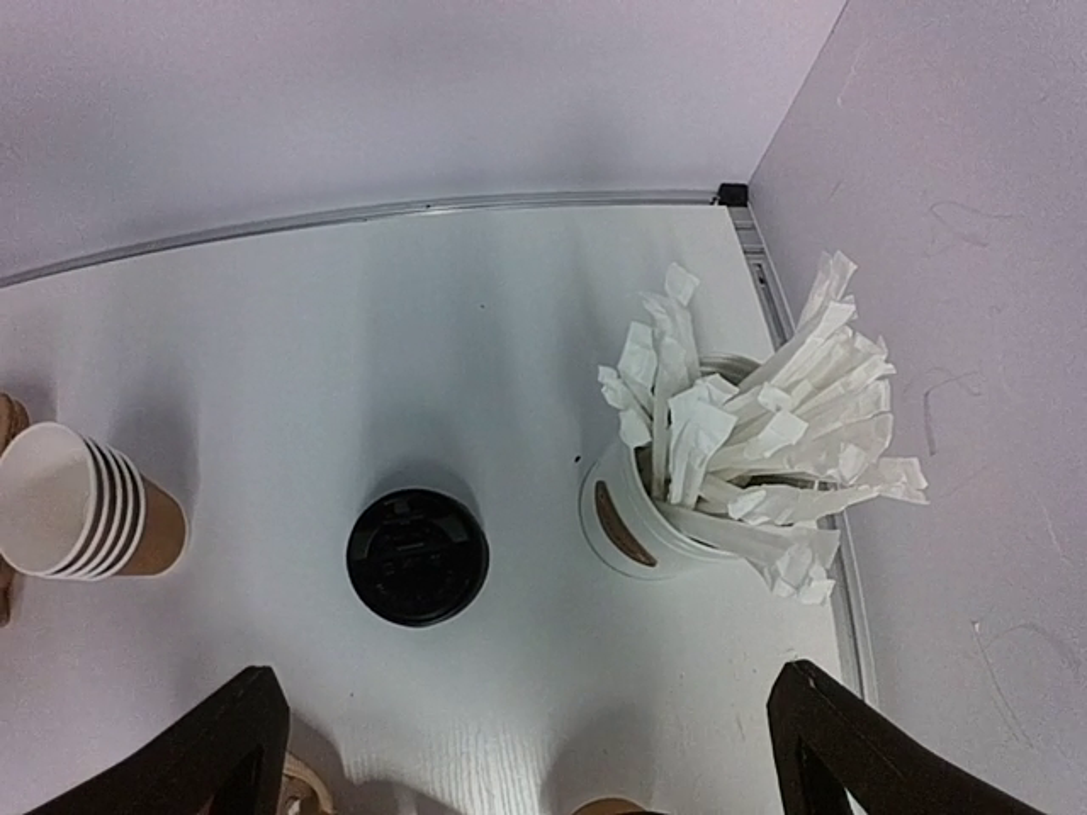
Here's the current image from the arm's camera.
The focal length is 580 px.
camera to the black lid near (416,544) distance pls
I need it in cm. Around 35.6 centimeters.
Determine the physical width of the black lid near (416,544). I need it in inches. Around 3.6 inches, I'd say.
